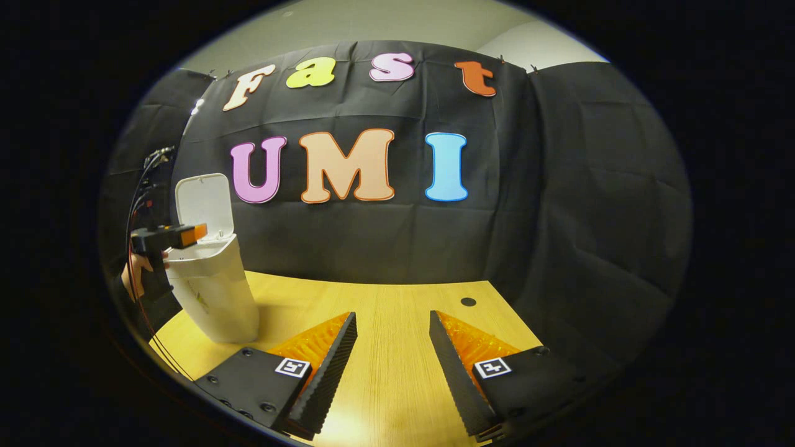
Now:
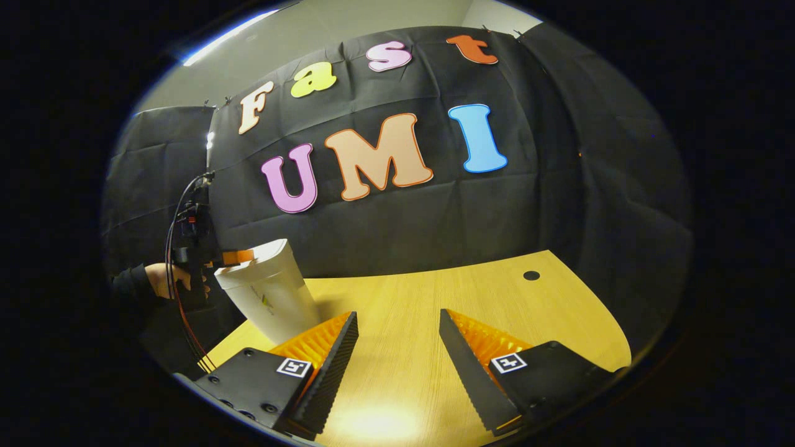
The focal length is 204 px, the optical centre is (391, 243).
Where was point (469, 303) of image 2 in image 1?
[407, 319]
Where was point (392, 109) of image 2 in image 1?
[374, 122]
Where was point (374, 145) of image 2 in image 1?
[346, 153]
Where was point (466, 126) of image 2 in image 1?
[438, 154]
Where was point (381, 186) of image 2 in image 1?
[342, 195]
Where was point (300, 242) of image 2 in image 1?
[249, 233]
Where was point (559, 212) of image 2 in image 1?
[506, 247]
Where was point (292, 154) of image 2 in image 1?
[264, 143]
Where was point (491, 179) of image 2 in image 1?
[448, 209]
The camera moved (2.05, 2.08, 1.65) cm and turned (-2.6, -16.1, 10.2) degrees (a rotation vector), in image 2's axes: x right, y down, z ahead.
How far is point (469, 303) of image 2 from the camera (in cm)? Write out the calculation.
In image 1: (407, 319)
Lens distortion: too large to triangulate
Depth ≈ 50.0 cm
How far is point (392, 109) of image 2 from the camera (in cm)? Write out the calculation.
In image 1: (374, 122)
Lens distortion: too large to triangulate
Depth ≈ 58.9 cm
